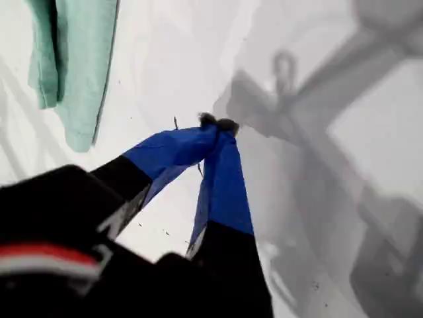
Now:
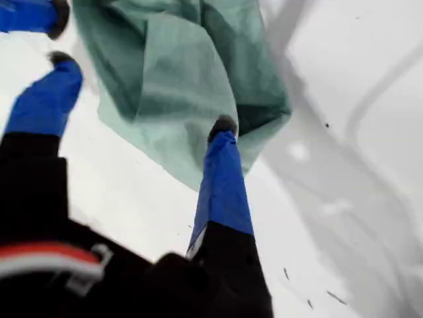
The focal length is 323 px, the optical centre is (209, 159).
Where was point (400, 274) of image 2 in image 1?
[308, 134]
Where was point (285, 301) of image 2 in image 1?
[181, 199]
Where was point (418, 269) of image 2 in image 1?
[334, 121]
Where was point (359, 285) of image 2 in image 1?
[255, 162]
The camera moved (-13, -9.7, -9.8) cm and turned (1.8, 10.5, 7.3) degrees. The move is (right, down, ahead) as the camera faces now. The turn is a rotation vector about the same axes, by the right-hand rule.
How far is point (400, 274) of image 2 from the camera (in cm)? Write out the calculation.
In image 1: (308, 134)
Lens distortion: small
Without the rotation = (308, 134) rotated by (-1.8, -10.5, -7.3) degrees = (243, 137)
Parallax in x = 243 - 400 = -157 px
Pixels from centre = 243 - 209 = 34 px
Depth = (focal length × move right - pixels from centre × move ahead) / parallax = (323 × (-13) - 34 × (-9.8)) / (-157) = (-4199 - (-333.2)) / (-157) = -3865.8 / (-157) = 24.6 cm
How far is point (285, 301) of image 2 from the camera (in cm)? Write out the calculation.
In image 1: (181, 199)
Lens distortion: small
Without the rotation = (181, 199) rotated by (-1.8, -10.5, -7.3) degrees = (126, 218)
Parallax in x = 126 - 285 = -159 px
Pixels from centre = 126 - 209 = -83 px
Depth = (focal length × move right - pixels from centre × move ahead) / parallax = (323 × (-13) - (-83) × (-9.8)) / (-159) = (-4199 - 813.4) / (-159) = -5012.4 / (-159) = 31.5 cm
